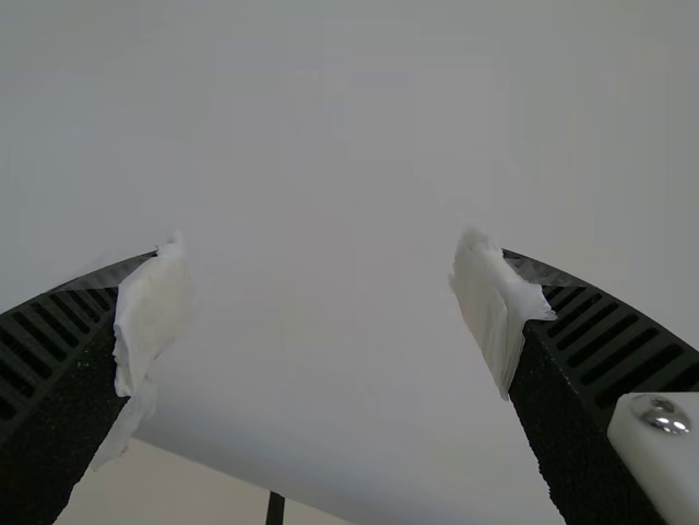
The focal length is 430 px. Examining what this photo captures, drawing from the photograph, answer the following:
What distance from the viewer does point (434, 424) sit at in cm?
50.8

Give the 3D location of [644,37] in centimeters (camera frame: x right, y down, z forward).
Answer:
(27.9, -21.2, 40.1)

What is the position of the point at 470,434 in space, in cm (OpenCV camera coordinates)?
(14.5, 20.9, 51.5)

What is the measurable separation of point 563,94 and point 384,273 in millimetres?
250

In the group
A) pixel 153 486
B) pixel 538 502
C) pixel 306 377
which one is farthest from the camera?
pixel 538 502

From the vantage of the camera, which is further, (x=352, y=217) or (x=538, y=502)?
(x=538, y=502)

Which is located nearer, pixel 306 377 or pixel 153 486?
pixel 153 486

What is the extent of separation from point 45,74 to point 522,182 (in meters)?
0.470

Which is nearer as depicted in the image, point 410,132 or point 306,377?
point 410,132

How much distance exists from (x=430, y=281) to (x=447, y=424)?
18.1cm

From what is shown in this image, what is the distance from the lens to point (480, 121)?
16.68 inches

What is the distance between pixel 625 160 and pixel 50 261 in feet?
1.938

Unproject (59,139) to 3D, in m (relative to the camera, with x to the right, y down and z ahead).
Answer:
(-0.277, -0.116, 0.404)

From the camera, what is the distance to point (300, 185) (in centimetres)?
43.0

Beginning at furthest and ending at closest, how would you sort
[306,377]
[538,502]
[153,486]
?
[538,502]
[306,377]
[153,486]

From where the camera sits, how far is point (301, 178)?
0.429 metres

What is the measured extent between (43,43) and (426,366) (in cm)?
49.5

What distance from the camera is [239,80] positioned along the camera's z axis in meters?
0.404

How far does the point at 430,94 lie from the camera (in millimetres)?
415

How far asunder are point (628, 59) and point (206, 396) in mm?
551

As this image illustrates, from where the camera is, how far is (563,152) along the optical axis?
0.434 meters

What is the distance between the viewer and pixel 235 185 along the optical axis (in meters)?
0.426

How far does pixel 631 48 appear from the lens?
40.4 cm
